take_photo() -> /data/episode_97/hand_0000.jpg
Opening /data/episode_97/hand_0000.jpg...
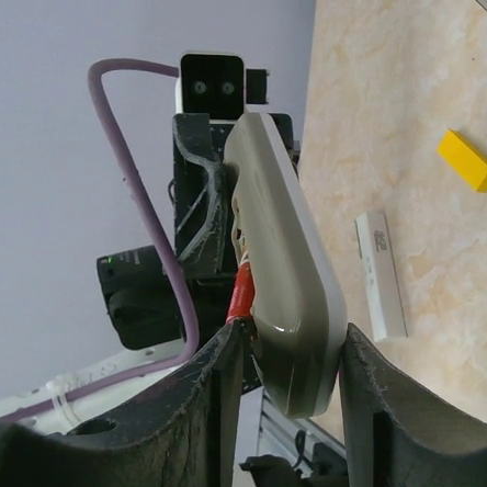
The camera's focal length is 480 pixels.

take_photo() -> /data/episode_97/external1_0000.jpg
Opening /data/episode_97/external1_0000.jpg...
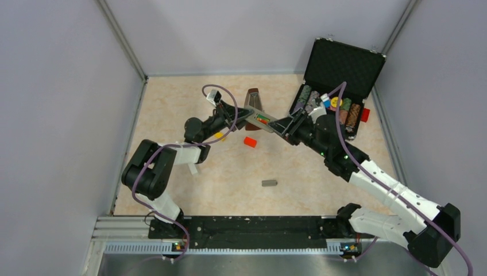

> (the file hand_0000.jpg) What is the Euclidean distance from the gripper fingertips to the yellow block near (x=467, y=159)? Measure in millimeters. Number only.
352
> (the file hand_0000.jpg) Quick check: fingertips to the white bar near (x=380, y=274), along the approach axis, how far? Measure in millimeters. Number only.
258
